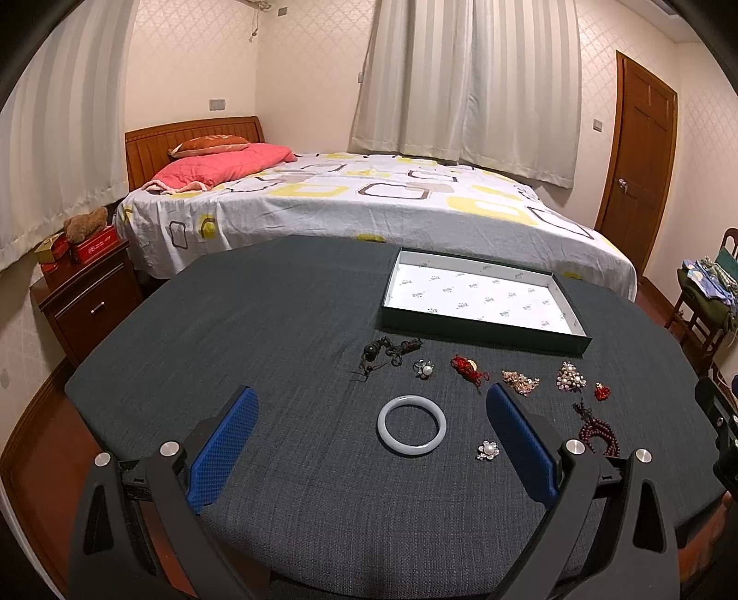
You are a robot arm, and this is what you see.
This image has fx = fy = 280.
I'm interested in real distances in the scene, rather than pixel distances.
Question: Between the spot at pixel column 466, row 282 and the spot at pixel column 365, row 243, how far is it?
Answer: approximately 28.2 cm

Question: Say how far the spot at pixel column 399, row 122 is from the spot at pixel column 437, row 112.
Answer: approximately 28.0 cm

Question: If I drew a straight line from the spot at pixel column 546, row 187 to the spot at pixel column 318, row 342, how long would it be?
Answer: approximately 214.9 cm

